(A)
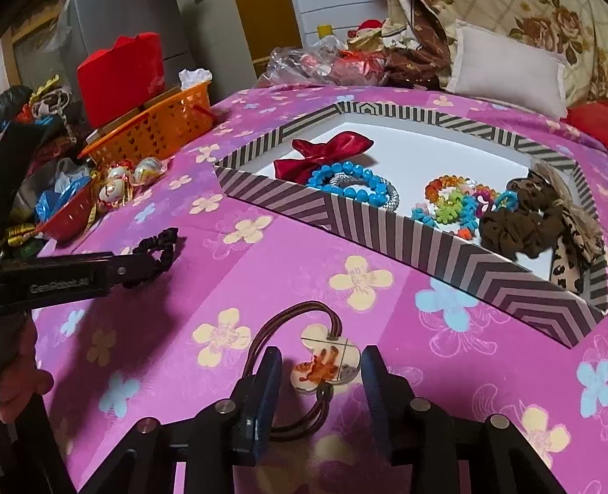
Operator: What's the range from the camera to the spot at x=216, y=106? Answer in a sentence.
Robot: The photo places the spot at x=216, y=106 at a depth of 0.667 metres.
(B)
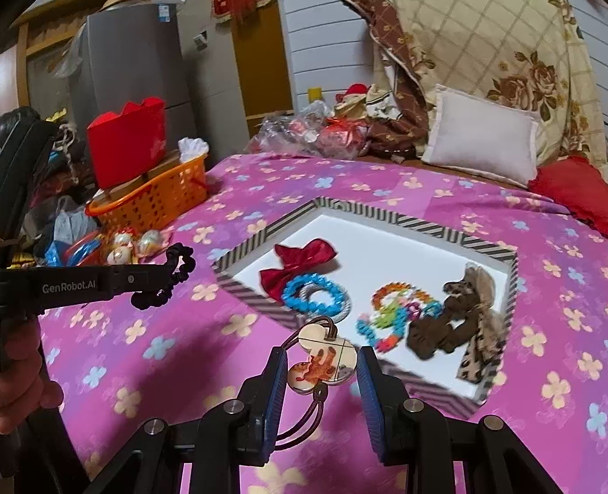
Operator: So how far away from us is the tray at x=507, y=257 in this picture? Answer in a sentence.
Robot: The camera is separated from the tray at x=507, y=257 by 0.278 metres.
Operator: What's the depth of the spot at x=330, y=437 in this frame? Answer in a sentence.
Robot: In this image, the depth of the spot at x=330, y=437 is roughly 0.169 metres.
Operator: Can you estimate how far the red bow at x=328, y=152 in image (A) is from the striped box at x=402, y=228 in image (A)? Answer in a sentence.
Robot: The distance from the striped box at x=402, y=228 in image (A) to the red bow at x=328, y=152 in image (A) is 0.144 metres.
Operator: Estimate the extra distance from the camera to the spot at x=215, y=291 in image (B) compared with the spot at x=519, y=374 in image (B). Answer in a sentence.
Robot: Behind the spot at x=519, y=374 in image (B), at a greater camera distance, sits the spot at x=215, y=291 in image (B), by 0.172 metres.
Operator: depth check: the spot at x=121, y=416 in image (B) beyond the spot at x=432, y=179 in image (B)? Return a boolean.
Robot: False
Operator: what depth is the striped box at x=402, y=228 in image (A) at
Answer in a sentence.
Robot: The camera's distance to the striped box at x=402, y=228 in image (A) comes out to 0.141 metres.
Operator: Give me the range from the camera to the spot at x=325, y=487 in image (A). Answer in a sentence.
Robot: From where the picture was taken, the spot at x=325, y=487 in image (A) is about 0.079 metres away.
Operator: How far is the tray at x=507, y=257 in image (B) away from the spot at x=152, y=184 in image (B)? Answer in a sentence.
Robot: The 3D distance between the tray at x=507, y=257 in image (B) and the spot at x=152, y=184 in image (B) comes to 0.649 metres.
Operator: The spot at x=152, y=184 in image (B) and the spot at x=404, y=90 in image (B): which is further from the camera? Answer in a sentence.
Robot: Of the pair the spot at x=152, y=184 in image (B) and the spot at x=404, y=90 in image (B), the one farther out is the spot at x=404, y=90 in image (B).
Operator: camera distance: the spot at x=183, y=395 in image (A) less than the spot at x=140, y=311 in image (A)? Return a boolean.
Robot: True
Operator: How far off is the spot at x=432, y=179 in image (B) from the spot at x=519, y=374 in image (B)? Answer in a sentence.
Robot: In the real scene, the spot at x=519, y=374 in image (B) and the spot at x=432, y=179 in image (B) are separated by 0.501 metres, point to point.
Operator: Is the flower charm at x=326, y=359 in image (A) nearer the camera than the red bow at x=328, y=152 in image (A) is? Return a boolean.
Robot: True
